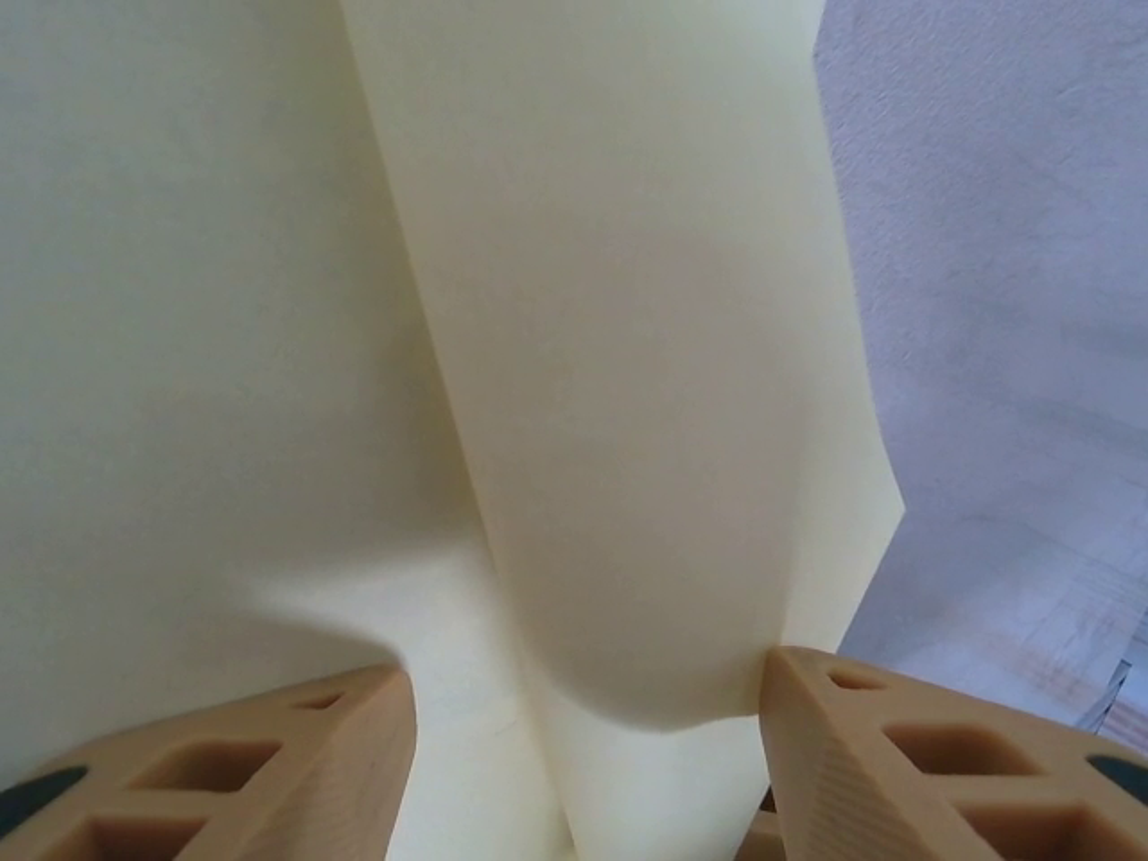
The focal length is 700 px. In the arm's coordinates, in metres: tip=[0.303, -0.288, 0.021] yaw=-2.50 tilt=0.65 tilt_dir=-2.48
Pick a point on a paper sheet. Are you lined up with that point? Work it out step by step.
Paper sheet: pixel (612, 174)
Spot straight below the gripper: (542, 650)
Gap right in the image ≈ 0.012 m
Gap up in the image ≈ 0.062 m
Image right, in the arm's axes = (cos(yaw), sin(yaw)) = (cos(-2.50), sin(-2.50)) = (-0.801, -0.598)
Image up, in the arm's axes = (-sin(yaw), cos(yaw)) = (0.598, -0.801)
Move = gap right · image right + gap up · image up = 0.012 · (-0.801, -0.598) + 0.062 · (0.598, -0.801) = (0.027, -0.057) m
New position = tip + move = (0.303, -0.288) + (0.027, -0.057) = (0.330, -0.345) m
Length of the move = √(0.027² + (-0.057)²) = 0.063 m
Lined up (within 0.02 m)? 0.063 ≥ 0.02, so no
